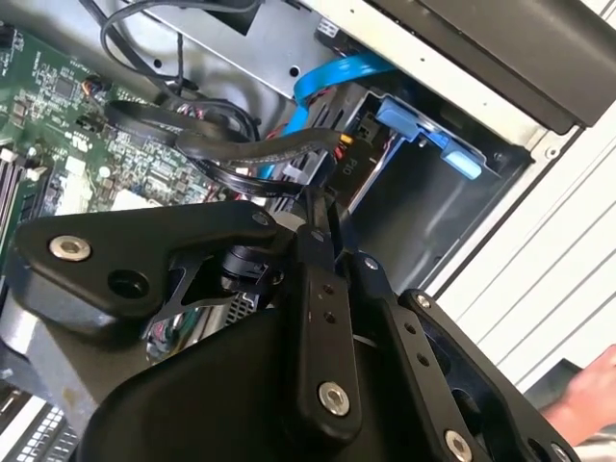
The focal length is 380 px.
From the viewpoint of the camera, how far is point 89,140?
28.7 centimetres

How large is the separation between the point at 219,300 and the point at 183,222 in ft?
0.08

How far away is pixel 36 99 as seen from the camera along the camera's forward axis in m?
0.28

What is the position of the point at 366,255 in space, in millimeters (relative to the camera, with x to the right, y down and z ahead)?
(21, 9, 133)

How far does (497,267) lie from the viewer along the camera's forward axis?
0.35 metres

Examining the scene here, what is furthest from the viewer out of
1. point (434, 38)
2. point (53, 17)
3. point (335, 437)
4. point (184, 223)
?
point (53, 17)

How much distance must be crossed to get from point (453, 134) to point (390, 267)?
0.293ft

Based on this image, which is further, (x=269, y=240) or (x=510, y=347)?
(x=510, y=347)

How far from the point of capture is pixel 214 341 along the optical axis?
0.08 metres

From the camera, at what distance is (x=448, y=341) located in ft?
0.35

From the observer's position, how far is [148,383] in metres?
0.06

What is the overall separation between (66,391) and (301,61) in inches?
6.78

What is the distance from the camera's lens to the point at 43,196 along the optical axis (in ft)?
1.00

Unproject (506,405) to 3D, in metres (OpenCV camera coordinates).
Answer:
(0.047, 0.041, 0.088)

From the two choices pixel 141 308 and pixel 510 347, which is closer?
pixel 141 308

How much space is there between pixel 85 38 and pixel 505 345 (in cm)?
46.5

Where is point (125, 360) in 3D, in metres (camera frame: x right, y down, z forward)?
(-0.033, 0.024, 0.069)

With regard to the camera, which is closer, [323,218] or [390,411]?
[390,411]

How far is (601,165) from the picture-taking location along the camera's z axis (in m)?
0.31

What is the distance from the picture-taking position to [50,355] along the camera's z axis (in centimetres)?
6.6

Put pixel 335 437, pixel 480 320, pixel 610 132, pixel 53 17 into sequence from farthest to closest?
1. pixel 480 320
2. pixel 610 132
3. pixel 53 17
4. pixel 335 437

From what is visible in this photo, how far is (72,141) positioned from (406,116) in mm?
259

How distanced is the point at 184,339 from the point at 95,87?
0.20 m
